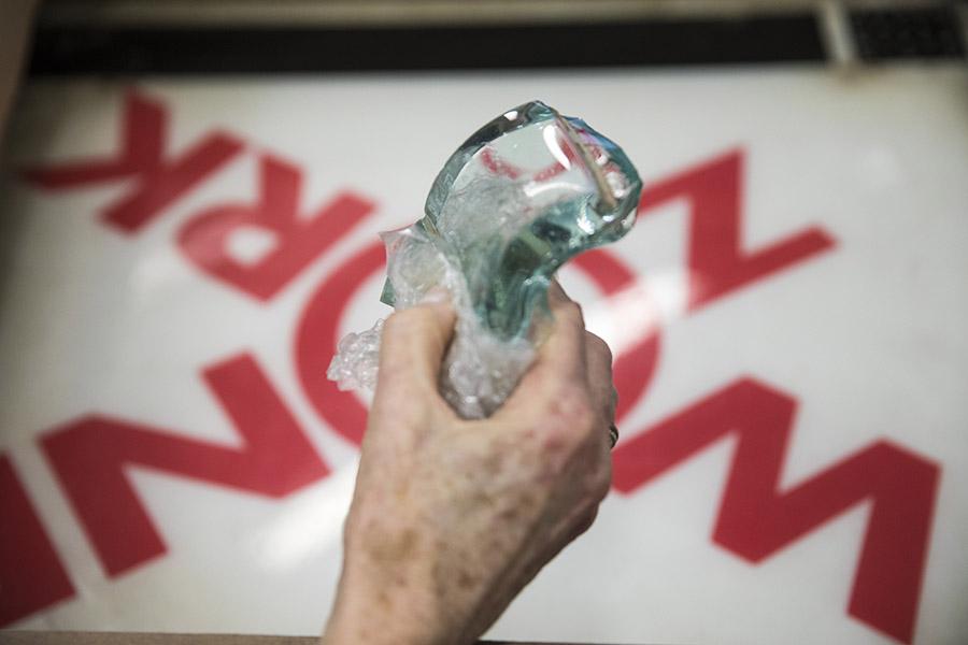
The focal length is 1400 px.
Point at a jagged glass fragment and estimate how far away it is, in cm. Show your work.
Pixel: (501, 245)
Opposite edges: (370, 387), (587, 125)
Apparent size = sqrt((587 - 370)^2 + (387 - 125)^2) = 340 px
Real size: about 12.5 cm
Distance from the camera = focal length * real size / apparent size = 1400 * 12.5 / 340 = 51.5 cm
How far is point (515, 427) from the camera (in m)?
0.464
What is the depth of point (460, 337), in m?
0.500
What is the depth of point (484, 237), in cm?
51.2
